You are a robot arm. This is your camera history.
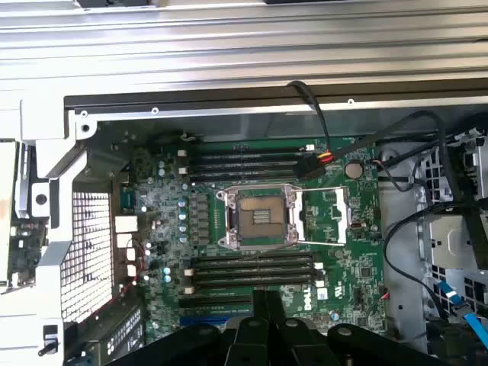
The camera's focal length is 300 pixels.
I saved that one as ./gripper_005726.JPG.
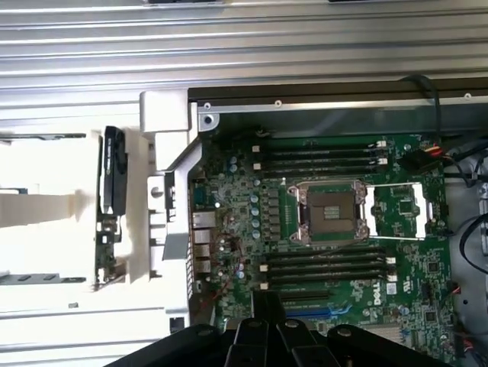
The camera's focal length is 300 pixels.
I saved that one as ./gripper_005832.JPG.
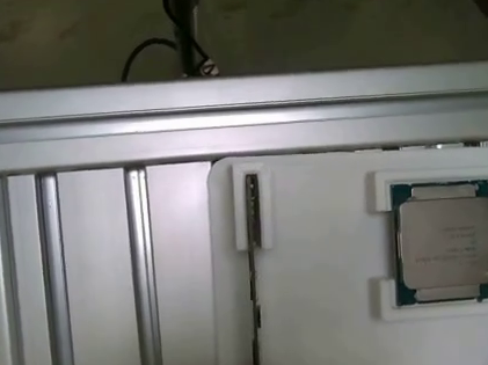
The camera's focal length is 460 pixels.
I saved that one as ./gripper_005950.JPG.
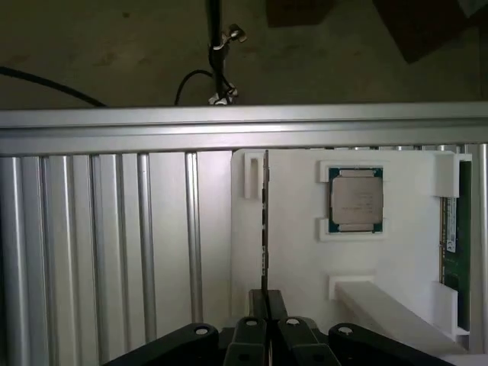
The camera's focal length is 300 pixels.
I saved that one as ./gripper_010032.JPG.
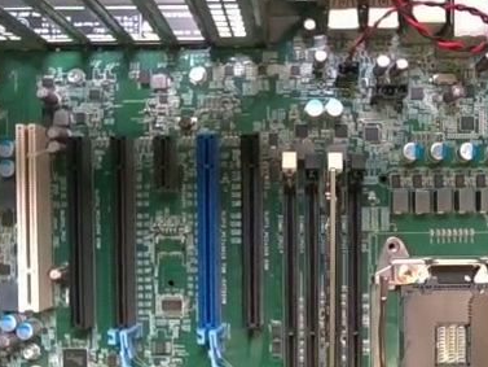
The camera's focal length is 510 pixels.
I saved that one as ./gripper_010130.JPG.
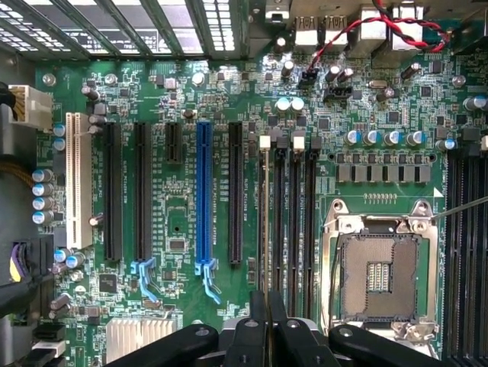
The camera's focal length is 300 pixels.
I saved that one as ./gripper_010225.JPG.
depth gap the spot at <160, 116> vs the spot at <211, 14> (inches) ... 2.2
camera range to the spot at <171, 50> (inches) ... 7.4
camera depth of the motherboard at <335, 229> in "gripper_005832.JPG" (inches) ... 14.1
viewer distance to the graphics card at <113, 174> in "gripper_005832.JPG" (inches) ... 11.8
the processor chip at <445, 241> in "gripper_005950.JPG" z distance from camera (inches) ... 7.7
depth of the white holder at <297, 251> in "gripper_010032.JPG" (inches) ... 9.8
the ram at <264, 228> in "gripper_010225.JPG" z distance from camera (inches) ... 7.8
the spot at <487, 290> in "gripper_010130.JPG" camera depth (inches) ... 9.1
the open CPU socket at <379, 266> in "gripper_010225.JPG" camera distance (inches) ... 7.8
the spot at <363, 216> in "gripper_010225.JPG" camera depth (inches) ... 7.8
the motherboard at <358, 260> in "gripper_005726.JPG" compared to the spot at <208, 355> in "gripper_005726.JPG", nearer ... spot at <208, 355> in "gripper_005726.JPG"
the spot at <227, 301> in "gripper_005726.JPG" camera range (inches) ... 13.8
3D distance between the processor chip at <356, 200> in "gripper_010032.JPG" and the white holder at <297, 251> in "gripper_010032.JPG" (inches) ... 2.5
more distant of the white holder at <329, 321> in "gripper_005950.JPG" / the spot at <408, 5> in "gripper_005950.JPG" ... spot at <408, 5> in "gripper_005950.JPG"
